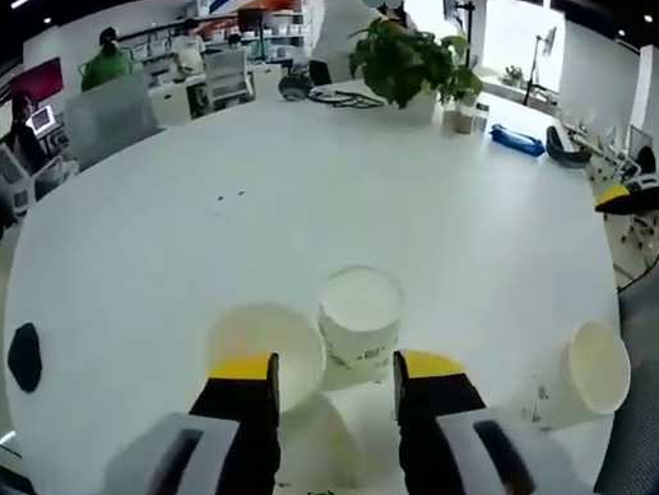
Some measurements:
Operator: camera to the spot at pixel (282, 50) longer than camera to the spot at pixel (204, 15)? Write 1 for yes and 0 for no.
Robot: 1
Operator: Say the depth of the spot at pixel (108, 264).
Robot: about 0.29 metres
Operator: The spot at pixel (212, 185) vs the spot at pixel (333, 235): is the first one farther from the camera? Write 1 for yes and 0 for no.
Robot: 1
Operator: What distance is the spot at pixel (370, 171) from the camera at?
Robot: about 0.46 metres
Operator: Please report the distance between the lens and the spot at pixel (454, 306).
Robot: about 0.25 metres
